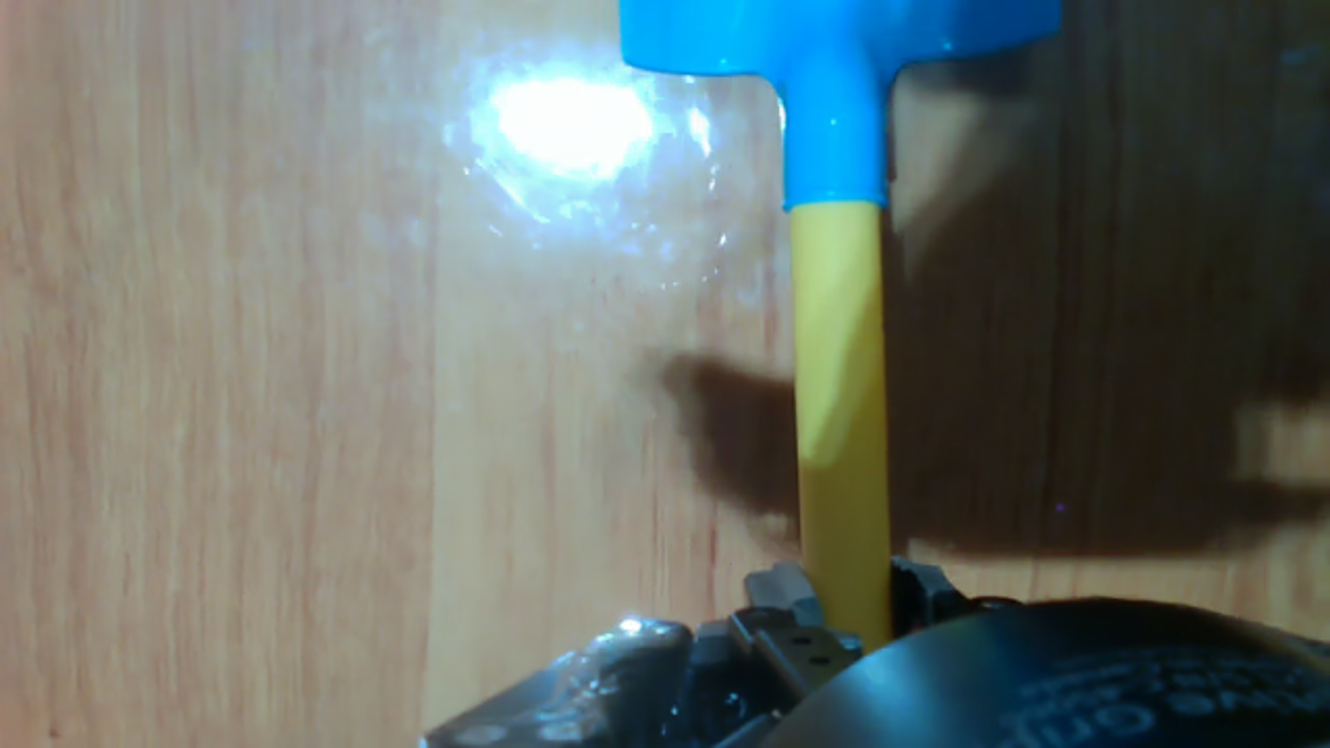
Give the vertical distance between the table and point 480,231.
0.0 centimetres.

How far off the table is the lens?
25.2 centimetres.

